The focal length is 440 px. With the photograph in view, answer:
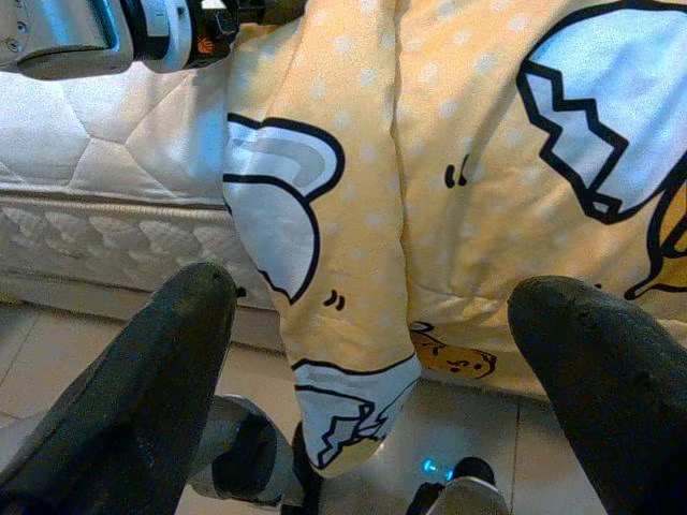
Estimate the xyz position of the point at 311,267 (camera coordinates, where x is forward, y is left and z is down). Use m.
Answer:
(0.318, 0.021, 0.010)

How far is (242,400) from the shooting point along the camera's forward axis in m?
0.459

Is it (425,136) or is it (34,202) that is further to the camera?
(34,202)

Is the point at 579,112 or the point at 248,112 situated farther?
the point at 248,112

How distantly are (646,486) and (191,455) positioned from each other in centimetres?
7.4

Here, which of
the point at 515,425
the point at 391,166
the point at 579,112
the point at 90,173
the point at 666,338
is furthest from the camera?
the point at 515,425

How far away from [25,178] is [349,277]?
1.156 ft

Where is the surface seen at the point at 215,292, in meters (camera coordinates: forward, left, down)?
(0.091, 0.026, 0.008)

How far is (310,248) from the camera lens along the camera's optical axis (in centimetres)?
30.9

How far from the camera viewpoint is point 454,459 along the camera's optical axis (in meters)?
0.674

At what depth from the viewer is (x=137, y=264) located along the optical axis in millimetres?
524

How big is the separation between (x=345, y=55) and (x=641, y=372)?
25.1 centimetres

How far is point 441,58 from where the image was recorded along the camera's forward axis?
0.254 m

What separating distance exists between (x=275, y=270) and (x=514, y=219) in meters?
0.177

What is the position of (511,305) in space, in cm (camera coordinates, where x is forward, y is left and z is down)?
(10.4, -4.1, 1.2)

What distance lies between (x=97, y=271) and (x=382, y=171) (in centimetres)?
50.7

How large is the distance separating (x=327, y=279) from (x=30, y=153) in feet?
1.048

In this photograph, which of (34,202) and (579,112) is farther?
(34,202)

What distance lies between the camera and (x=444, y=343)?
1.373 feet

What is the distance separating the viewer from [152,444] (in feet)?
0.210

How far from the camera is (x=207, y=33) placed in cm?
27.1

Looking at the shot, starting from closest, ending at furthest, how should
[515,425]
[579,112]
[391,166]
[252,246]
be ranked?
[579,112] < [391,166] < [252,246] < [515,425]

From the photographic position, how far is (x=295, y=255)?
319 millimetres
